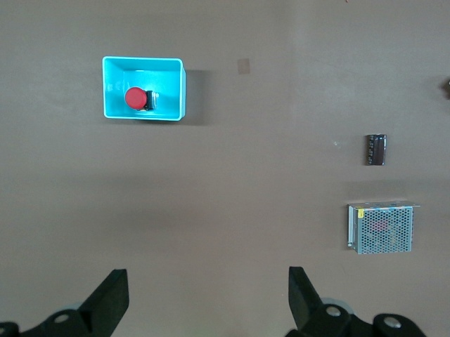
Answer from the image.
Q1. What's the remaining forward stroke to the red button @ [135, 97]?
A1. about 34 cm

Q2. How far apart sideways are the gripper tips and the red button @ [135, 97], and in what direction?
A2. left: 16 cm

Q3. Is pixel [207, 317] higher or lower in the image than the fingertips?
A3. lower

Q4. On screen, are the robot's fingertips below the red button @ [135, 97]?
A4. yes

